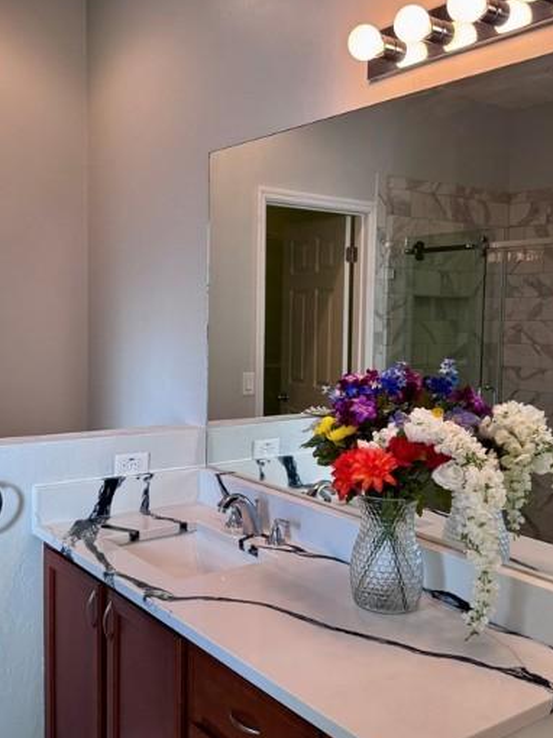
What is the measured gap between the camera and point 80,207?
3384 millimetres

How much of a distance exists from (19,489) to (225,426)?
676mm

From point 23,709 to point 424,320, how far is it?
1774 mm

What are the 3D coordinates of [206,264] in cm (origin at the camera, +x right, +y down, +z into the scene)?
(-24, -36, 259)

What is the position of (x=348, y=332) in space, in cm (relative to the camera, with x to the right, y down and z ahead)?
(19, -10, 203)

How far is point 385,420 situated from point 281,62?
120cm

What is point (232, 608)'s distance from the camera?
1.68 m

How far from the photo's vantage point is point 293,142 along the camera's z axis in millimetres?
2203

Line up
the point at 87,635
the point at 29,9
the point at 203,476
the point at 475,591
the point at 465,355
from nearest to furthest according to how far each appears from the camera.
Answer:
the point at 475,591 → the point at 465,355 → the point at 87,635 → the point at 203,476 → the point at 29,9

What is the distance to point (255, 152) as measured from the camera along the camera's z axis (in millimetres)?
2351

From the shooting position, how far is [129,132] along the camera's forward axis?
304 cm

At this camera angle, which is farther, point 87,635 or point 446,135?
point 87,635

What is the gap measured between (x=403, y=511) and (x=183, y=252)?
145 centimetres

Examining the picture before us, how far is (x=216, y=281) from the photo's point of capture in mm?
2536

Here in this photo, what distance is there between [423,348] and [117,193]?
5.93 ft

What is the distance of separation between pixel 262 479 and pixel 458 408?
93 cm

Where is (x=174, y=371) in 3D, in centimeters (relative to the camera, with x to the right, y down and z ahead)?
(-38, 1, 280)

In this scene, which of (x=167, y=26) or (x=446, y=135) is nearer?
(x=446, y=135)

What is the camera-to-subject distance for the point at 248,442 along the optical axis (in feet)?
8.09

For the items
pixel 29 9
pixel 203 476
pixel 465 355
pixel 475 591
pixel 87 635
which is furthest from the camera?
pixel 29 9

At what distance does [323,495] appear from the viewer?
2137 mm

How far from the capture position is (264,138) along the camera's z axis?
232 cm
